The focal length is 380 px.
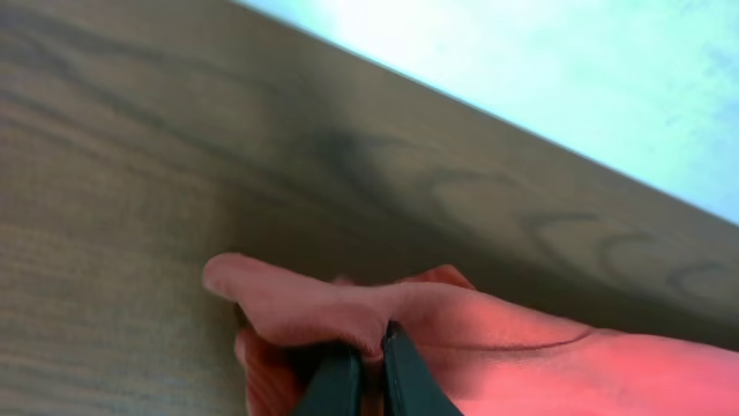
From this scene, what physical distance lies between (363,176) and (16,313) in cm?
21.8

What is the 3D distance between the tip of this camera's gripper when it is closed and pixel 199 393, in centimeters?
16.7

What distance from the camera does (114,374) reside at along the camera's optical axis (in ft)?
0.653

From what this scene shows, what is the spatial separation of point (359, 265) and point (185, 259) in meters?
0.114

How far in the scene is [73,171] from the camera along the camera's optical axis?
21.9cm

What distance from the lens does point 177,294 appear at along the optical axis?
0.221 metres

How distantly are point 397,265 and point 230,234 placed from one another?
121 mm

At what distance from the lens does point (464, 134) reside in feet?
1.139

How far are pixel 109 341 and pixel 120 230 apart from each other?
62 mm

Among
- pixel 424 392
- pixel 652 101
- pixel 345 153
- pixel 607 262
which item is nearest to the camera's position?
pixel 424 392

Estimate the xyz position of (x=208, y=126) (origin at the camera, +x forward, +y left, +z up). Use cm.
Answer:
(25.8, 11.3, 5.7)

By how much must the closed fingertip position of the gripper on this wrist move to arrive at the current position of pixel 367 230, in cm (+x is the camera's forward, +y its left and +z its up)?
(18.6, 0.2, 1.8)

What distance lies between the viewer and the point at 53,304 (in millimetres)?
198

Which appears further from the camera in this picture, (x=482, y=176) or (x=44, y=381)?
(x=482, y=176)

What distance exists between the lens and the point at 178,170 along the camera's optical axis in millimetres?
242

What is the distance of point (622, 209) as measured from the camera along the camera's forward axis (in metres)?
0.404

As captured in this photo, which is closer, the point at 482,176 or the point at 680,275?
the point at 482,176

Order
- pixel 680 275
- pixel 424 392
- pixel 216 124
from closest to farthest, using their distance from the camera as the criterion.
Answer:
pixel 424 392 < pixel 216 124 < pixel 680 275

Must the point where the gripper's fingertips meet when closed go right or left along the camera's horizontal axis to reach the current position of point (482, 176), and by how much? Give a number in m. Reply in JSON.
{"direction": "right", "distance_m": 0.101}

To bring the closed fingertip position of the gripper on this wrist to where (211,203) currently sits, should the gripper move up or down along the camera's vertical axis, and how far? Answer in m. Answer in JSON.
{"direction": "up", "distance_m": 0.037}

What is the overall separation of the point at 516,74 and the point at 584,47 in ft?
0.176

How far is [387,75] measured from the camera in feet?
1.090

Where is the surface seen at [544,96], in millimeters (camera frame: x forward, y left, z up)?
(337, -155, 102)

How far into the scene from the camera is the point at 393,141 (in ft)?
1.029

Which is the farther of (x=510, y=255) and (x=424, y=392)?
(x=510, y=255)

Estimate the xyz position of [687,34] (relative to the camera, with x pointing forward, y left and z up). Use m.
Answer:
(0.259, -0.220, 0.122)

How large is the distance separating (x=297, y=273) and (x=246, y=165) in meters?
0.082
